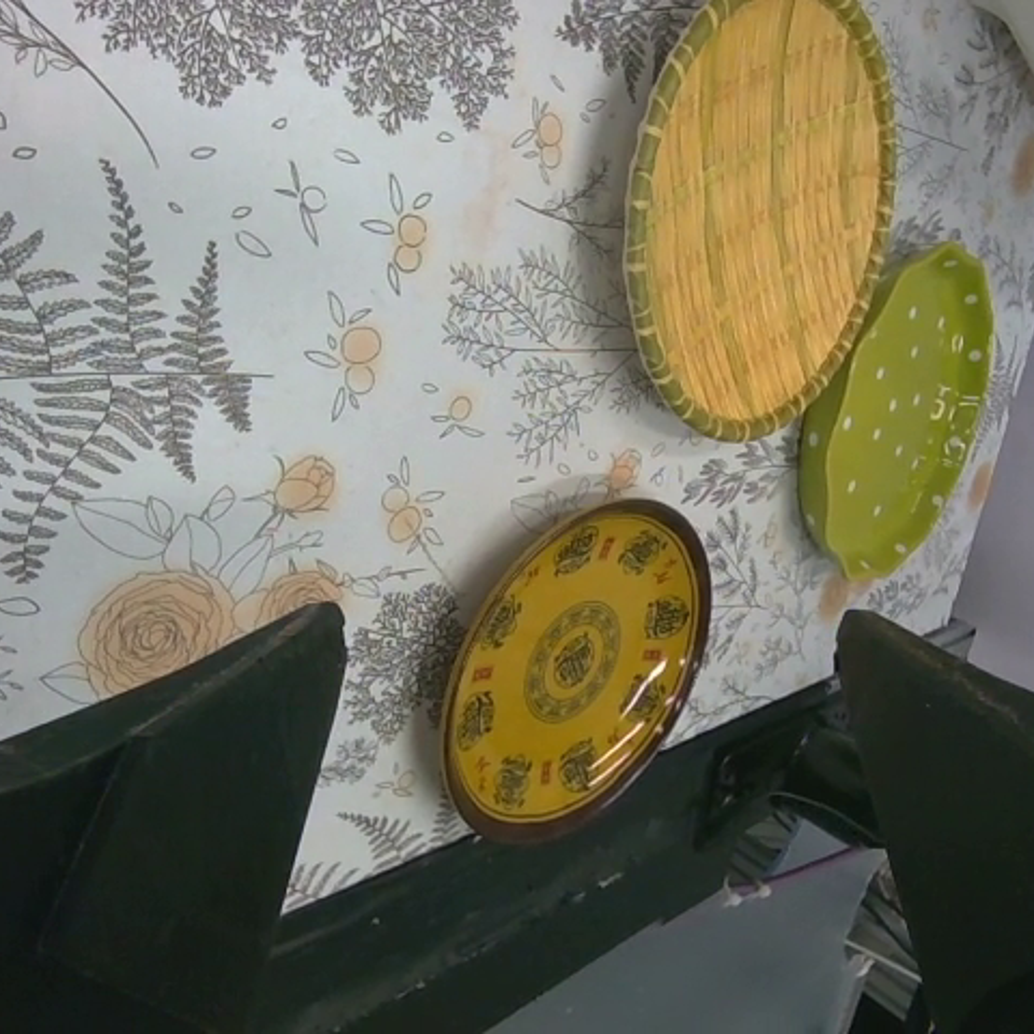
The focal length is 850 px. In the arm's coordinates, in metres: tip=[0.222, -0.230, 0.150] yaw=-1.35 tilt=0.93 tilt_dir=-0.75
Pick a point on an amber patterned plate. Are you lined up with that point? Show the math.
Amber patterned plate: pixel (578, 662)
Spot straight below the gripper: (237, 463)
Gap right in the image ≈ 0.126 m
Gap up in the image ≈ -0.120 m
Image right, in the arm's axes = (cos(yaw), sin(yaw)) = (cos(-1.35), sin(-1.35)) = (0.219, -0.976)
Image up, in the arm's axes = (-sin(yaw), cos(yaw)) = (0.976, 0.219)
Move = gap right × image right + gap up × image up = 0.126 × (0.219, -0.976) + (-0.120) × (0.976, 0.219) = (-0.090, -0.149) m
Goal = tip + move = (0.222, -0.230) + (-0.090, -0.149) = (0.132, -0.379) m
Length of the move = √((-0.090)² + (-0.149)²) = 0.174 m
Lined up (within 0.02 m)? 0.174 ≥ 0.02, so no
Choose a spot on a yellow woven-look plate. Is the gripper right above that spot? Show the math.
Yellow woven-look plate: pixel (765, 162)
Spot straight below the gripper: (237, 463)
Gap right in the image ≈ 0.224 m
Gap up in the image ≈ 0.075 m
Image right, in the arm's axes = (cos(yaw), sin(yaw)) = (cos(-1.35), sin(-1.35)) = (0.219, -0.976)
Image up, in the arm's axes = (-sin(yaw), cos(yaw)) = (0.976, 0.219)
Move = gap right × image right + gap up × image up = 0.224 × (0.219, -0.976) + 0.075 × (0.976, 0.219) = (0.122, -0.202) m
Goal = tip + move = (0.222, -0.230) + (0.122, -0.202) = (0.344, -0.432) m
Length of the move = √(0.122² + (-0.202)²) = 0.236 m
Lined up (within 0.02 m)? 0.236 ≥ 0.02, so no
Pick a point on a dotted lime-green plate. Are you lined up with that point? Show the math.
Dotted lime-green plate: pixel (888, 431)
Spot straight below the gripper: (237, 463)
Gap right in the image ≈ 0.373 m
Gap up in the image ≈ -0.072 m (measured parallel to the ground, though from here the point appears above the landing spot)
Image right, in the arm's axes = (cos(yaw), sin(yaw)) = (cos(-1.35), sin(-1.35)) = (0.219, -0.976)
Image up, in the arm's axes = (-sin(yaw), cos(yaw)) = (0.976, 0.219)
Move = gap right × image right + gap up × image up = 0.373 × (0.219, -0.976) + (-0.072) × (0.976, 0.219) = (0.011, -0.380) m
Goal = tip + move = (0.222, -0.230) + (0.011, -0.380) = (0.233, -0.610) m
Length of the move = √(0.011² + (-0.380)²) = 0.380 m
Lined up (within 0.02 m)? 0.380 ≥ 0.02, so no
